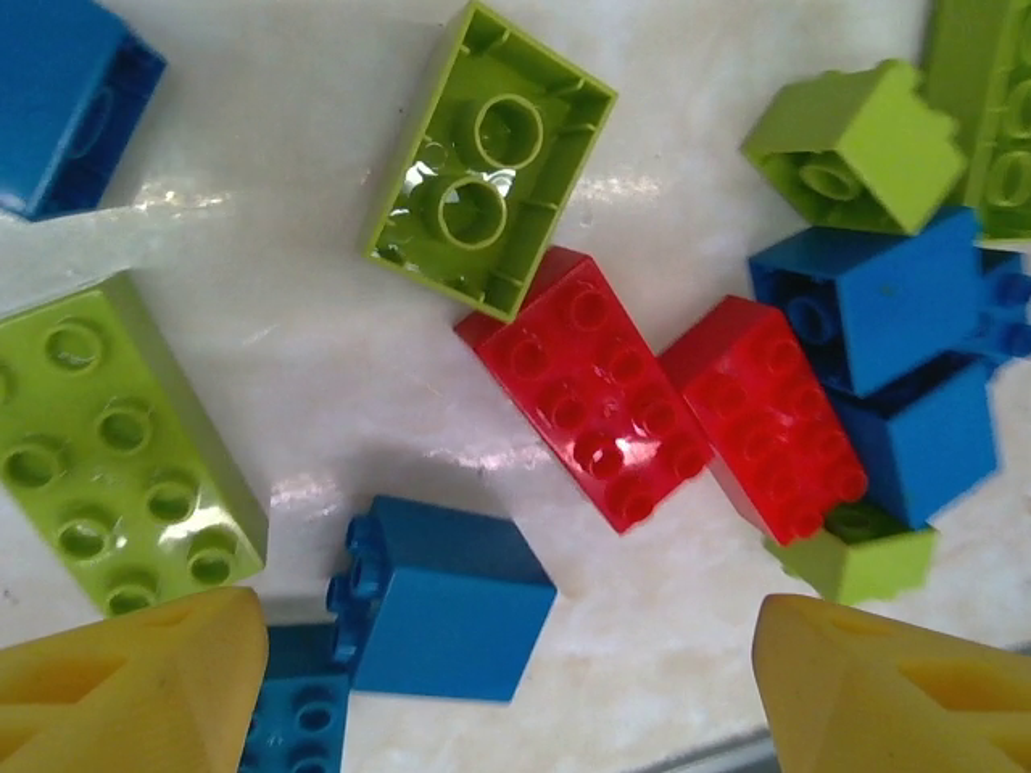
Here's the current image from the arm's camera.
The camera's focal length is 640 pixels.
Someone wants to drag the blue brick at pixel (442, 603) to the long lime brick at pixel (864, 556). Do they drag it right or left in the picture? Right.
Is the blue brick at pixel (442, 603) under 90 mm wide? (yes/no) Yes.
